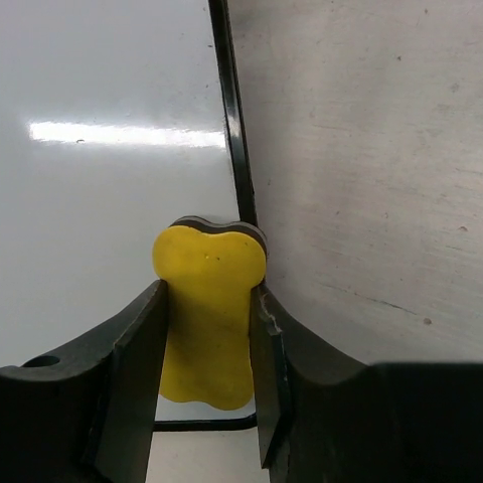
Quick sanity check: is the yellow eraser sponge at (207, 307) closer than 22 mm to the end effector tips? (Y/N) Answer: Y
